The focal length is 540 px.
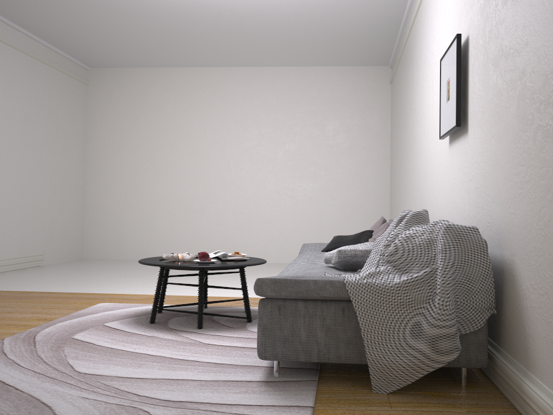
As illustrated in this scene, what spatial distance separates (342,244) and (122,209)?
5425 millimetres

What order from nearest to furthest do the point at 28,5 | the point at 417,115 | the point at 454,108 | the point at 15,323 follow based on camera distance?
the point at 454,108 < the point at 15,323 < the point at 417,115 < the point at 28,5

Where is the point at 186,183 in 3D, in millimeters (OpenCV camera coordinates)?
(-1490, -401, 9033)

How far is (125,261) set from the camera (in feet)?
28.9

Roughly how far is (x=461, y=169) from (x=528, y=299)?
1.41m

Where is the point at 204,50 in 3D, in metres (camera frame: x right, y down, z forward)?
(-1.07, -2.34, 8.09)

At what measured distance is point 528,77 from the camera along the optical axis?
217cm

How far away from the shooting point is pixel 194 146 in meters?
9.02

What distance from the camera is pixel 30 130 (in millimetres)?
7634

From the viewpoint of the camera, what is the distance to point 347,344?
2.53m

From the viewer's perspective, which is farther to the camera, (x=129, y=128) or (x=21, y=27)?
(x=129, y=128)

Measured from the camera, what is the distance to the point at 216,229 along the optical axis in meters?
8.96

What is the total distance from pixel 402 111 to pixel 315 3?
5.80ft

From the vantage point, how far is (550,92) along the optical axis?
1935 mm

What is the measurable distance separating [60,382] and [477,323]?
1.92 m

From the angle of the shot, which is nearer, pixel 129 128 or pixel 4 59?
pixel 4 59

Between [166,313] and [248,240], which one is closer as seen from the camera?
[166,313]

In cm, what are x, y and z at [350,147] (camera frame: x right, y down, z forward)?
(120, -97, 871)

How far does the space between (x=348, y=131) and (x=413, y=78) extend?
287 cm

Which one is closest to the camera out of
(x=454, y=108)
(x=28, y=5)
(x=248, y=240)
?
(x=454, y=108)

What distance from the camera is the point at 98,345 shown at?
3225 millimetres

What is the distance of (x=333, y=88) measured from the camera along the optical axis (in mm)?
8757

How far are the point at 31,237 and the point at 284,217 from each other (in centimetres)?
372
